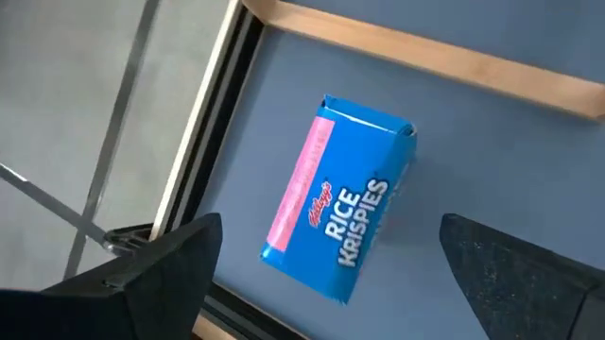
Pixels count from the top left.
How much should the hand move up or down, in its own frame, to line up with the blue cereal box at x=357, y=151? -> up by 2.4 cm
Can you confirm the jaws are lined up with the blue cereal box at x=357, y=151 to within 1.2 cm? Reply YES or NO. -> NO
